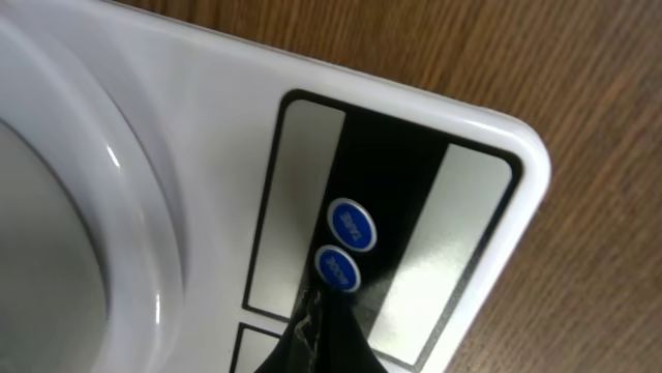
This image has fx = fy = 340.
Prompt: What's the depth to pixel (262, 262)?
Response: 97 millimeters.

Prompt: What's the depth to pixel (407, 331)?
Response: 93 millimeters.

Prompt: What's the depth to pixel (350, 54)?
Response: 90 millimeters.

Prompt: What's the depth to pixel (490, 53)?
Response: 80 millimeters.

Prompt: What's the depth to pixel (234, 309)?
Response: 106 millimeters.

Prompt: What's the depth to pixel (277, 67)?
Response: 78 millimeters.

